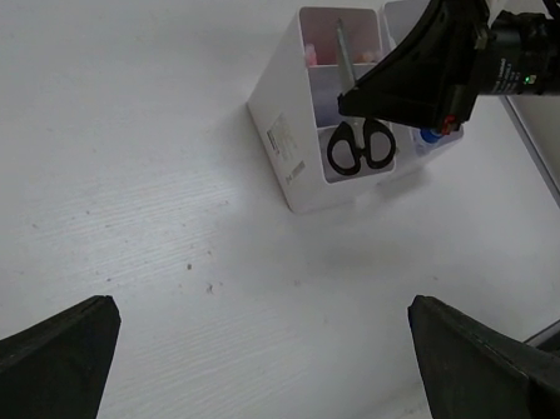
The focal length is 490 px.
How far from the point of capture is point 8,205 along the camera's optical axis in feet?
1.30

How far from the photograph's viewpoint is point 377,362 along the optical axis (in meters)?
0.48

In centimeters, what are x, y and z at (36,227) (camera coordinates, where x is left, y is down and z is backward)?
(19.9, 1.5, -40.0)

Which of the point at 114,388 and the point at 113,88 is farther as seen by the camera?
the point at 113,88

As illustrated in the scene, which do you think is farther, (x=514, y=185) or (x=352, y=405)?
(x=514, y=185)

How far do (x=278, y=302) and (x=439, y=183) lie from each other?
0.29 meters

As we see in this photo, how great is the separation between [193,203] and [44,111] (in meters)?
0.15

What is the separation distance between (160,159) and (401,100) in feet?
0.74

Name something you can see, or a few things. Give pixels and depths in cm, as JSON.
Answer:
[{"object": "black handles", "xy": [353, 148], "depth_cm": 46.0}]

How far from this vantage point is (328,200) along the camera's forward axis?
0.51m

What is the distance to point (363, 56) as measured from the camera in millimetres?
492

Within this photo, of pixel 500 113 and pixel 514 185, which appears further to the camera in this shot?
pixel 500 113

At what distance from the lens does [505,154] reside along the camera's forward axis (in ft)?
2.36

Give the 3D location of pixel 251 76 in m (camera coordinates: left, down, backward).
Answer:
(0.032, -0.149, -0.568)

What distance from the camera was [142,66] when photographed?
0.51m

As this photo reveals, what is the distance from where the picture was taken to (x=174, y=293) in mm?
425

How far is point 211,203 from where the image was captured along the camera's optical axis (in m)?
0.48

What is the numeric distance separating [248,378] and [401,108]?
0.27 meters
